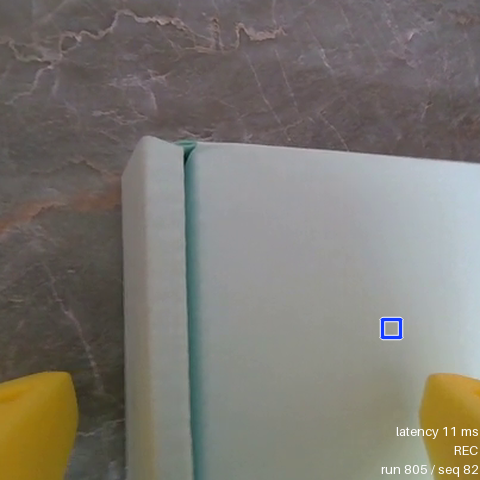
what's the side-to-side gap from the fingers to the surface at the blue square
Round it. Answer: 3 cm right.
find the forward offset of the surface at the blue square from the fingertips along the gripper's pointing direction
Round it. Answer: 1 cm.
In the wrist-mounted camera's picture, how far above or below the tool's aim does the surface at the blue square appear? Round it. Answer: 1 cm up.
